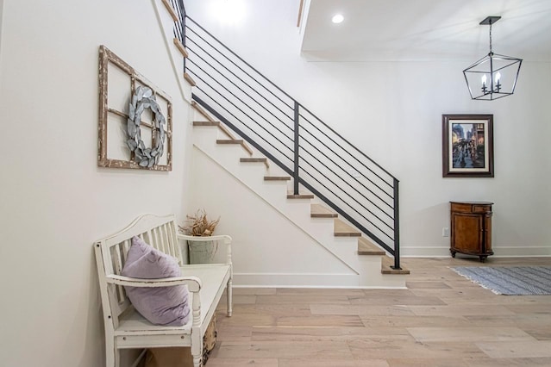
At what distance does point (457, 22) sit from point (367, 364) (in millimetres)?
3872

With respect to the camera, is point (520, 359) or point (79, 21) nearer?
point (79, 21)

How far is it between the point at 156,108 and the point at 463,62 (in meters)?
4.56

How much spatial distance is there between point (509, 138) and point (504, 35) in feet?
5.00

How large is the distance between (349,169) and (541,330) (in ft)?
8.57

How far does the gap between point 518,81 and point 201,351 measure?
5.68 metres

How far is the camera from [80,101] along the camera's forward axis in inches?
51.5

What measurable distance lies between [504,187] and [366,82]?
270 centimetres

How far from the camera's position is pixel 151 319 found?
147cm

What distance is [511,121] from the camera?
4.33 metres

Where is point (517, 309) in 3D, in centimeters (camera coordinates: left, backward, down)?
(-224, -258, 117)

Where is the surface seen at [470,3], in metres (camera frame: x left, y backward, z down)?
(-2.12, -3.03, -1.95)

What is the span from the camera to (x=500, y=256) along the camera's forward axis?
14.2ft

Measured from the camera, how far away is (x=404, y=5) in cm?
305

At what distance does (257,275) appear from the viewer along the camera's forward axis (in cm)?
307

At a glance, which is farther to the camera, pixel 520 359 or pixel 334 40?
pixel 334 40

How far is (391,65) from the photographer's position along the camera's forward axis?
4.28m

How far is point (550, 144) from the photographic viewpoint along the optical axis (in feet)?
14.2

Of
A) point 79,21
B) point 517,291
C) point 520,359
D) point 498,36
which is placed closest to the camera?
point 79,21

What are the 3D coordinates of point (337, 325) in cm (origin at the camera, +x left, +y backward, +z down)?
(-51, -229, 116)

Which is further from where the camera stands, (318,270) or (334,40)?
(334,40)

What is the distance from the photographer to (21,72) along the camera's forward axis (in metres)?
0.98

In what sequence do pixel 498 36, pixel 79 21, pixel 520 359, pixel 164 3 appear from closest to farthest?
pixel 79 21 < pixel 520 359 < pixel 164 3 < pixel 498 36
